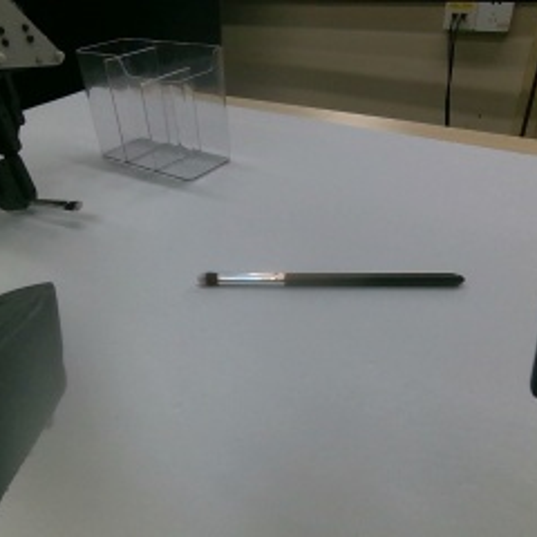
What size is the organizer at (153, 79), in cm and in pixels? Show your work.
Real span ≈ 12.5 cm
Edges: (147, 41), (160, 172)
Span in the image = √((160 − 147)² + (172 − 41)²) = 132 px
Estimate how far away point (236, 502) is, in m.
0.18
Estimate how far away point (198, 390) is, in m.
0.23
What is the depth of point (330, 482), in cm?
18.5
